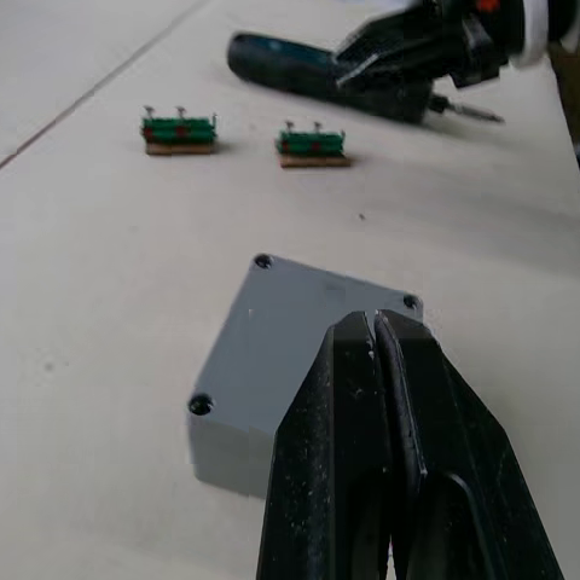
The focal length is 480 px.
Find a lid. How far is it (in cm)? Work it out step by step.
Pixel: (302, 328)
Opposite edges: (241, 494), (344, 274)
Size in pixels = √((344 - 241)² + (494 - 274)²) = 243 px
Real size ≈ 9.4 cm
Depth = focal length · real size / size in pixels = 480 · 9.4 / 243 = 18.6 cm
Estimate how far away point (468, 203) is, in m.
0.336
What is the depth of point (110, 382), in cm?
20.5
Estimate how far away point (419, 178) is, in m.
0.346
